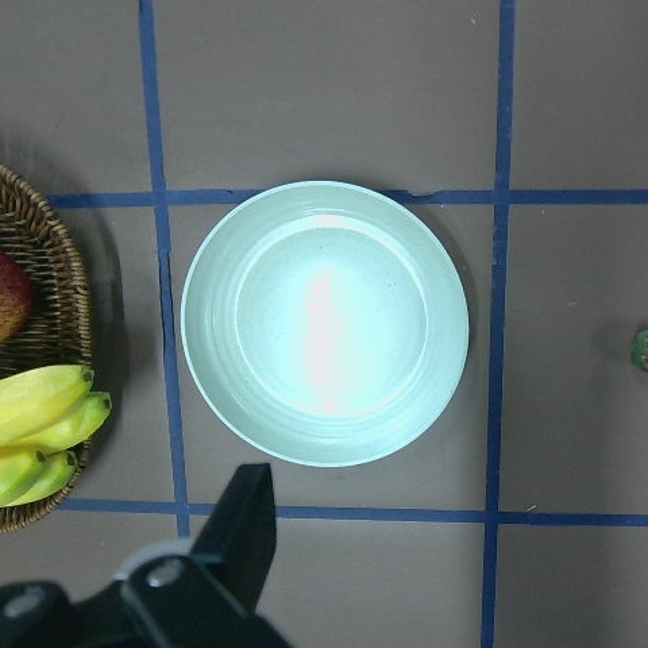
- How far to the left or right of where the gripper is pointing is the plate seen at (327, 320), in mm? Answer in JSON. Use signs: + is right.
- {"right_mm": -81}
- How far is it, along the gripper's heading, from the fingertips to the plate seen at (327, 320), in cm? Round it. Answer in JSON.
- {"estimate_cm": 28}
